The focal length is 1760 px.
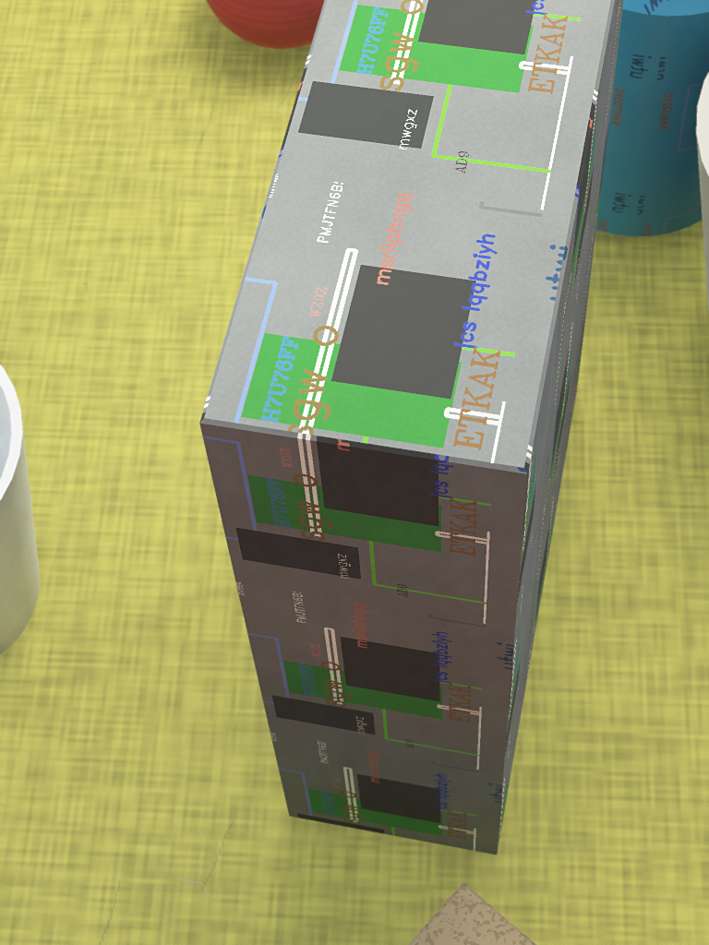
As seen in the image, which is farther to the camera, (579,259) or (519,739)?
(519,739)

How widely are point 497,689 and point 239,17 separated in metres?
0.337

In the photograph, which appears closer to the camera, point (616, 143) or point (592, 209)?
point (592, 209)

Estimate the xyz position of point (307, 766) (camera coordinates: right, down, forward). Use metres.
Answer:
(-0.013, 0.082, 0.488)

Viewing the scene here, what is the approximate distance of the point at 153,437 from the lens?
1.970ft

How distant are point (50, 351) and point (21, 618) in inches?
4.31

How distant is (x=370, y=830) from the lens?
525 millimetres

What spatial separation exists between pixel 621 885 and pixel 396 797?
0.247ft

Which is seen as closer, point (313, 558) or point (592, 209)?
point (313, 558)

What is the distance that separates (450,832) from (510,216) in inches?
8.70

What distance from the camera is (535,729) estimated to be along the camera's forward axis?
1.774 ft

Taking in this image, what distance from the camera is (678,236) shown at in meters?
0.634

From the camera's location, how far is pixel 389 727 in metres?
0.451

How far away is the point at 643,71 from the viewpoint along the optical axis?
1.823 feet

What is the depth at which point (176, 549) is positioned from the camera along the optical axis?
57.8 centimetres

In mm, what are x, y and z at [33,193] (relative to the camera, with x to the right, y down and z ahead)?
(-120, -105, 657)

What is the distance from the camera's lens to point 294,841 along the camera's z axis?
20.72 inches
